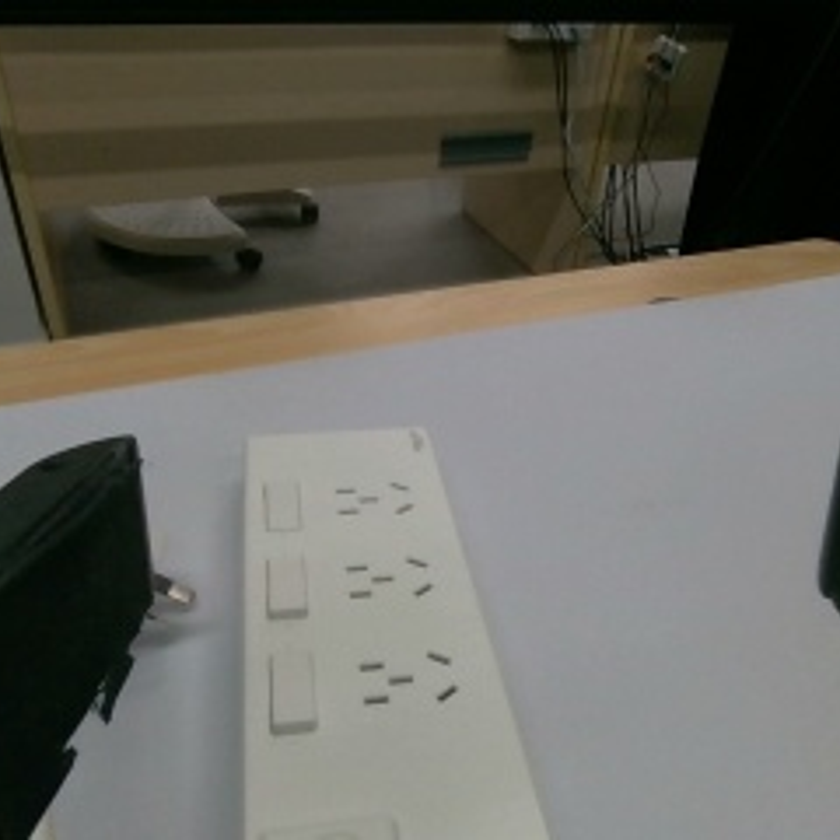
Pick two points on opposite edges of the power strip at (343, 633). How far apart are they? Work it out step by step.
Actual size: about 8.3 cm
Edges: (246, 633), (484, 633)
Size in the image = 484 - 246 = 238 px
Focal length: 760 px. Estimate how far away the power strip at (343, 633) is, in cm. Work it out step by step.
Depth = focal length * actual size / size in the image = 760 * 8.3 / 238 = 26.5 cm
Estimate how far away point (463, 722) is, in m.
0.242
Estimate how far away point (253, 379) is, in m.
0.432
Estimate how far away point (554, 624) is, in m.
0.307
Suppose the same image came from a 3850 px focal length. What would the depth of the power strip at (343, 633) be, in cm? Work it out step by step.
Depth = focal length * actual size / size in the image = 3850 * 8.3 / 238 = 134.3 cm
